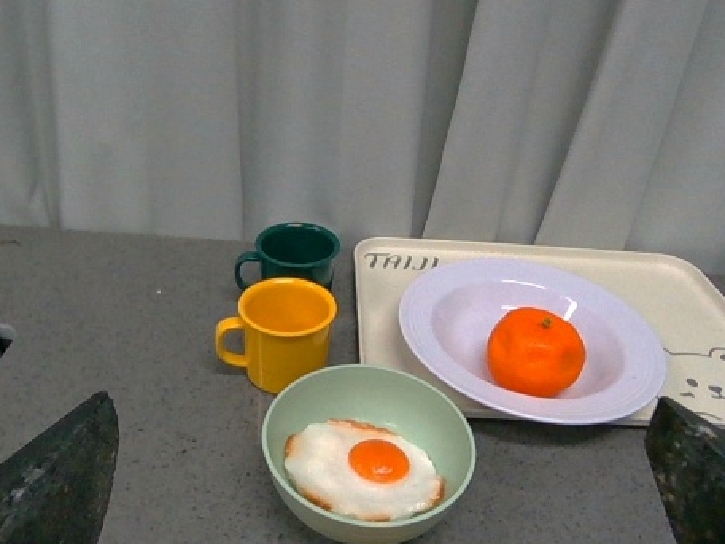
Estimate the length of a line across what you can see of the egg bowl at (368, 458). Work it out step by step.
Real size ≈ 13.2 cm
Edge pixels: (264, 455), (474, 455)
Size in pixels = 474 - 264 = 210 px
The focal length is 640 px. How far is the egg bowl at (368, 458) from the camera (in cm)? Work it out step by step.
Distance from the camera = focal length · real size / size in pixels = 640 · 13.2 / 210 = 40.2 cm
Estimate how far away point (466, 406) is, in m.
0.51
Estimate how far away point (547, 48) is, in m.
0.60
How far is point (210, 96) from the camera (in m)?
0.63
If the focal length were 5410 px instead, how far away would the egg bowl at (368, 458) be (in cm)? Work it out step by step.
Distance from the camera = focal length · real size / size in pixels = 5410 · 13.2 / 210 = 340.1 cm
